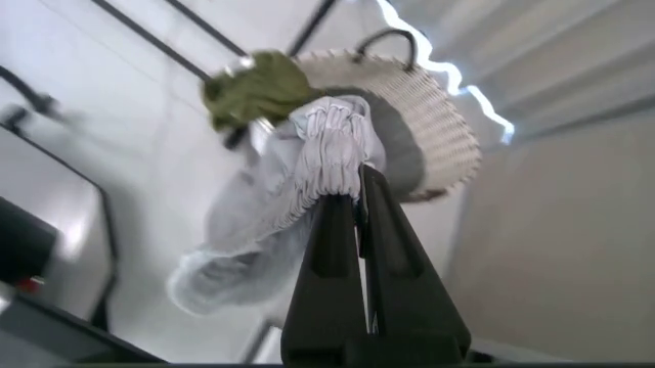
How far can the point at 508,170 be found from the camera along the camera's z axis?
50.96 inches

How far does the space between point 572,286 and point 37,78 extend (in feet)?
4.815

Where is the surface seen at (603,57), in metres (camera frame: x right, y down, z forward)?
(0.975, -0.442, 1.142)

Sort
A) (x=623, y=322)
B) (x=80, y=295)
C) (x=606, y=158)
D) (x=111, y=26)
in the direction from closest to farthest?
(x=80, y=295)
(x=623, y=322)
(x=111, y=26)
(x=606, y=158)

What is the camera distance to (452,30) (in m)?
1.304

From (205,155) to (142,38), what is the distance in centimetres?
36.8

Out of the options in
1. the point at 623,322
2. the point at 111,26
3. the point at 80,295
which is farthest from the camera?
the point at 111,26

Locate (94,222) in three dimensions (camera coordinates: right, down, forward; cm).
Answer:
(-41.2, 6.9, 58.5)

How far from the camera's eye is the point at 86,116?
813 millimetres

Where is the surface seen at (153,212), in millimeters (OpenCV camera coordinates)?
(-439, 72, 839)

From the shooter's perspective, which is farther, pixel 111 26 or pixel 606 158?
pixel 606 158

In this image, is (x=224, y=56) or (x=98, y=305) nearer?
(x=98, y=305)

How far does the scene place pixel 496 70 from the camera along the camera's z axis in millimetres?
1346

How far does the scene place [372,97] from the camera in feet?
2.771

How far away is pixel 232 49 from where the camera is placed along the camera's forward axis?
102.2 cm

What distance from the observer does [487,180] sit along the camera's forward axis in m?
1.328

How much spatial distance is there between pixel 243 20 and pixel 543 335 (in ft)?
4.209

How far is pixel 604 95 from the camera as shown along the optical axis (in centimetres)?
123.5

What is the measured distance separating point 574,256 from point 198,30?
1.282 m

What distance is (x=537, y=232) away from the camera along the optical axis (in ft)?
3.449

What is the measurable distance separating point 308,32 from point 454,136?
42.1 centimetres

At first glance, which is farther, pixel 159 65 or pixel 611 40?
pixel 611 40

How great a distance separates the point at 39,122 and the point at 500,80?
5.210ft
